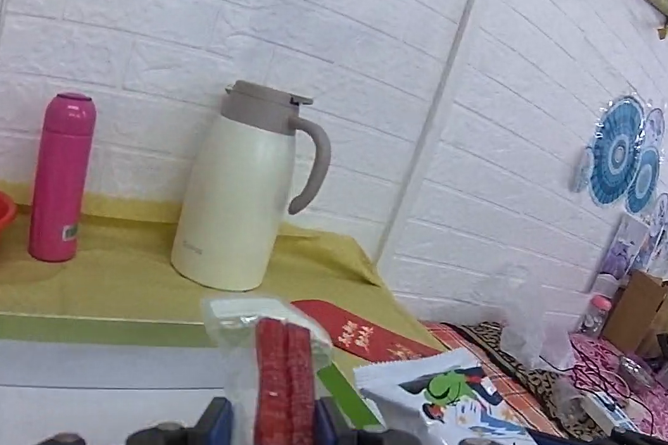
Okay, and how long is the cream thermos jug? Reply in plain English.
265 millimeters, roughly.
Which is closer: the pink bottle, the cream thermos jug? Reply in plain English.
It's the pink bottle.
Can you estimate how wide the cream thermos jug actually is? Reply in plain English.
It measures about 147 millimeters.
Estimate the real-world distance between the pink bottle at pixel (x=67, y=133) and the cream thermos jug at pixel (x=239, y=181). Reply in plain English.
214 millimeters or so.
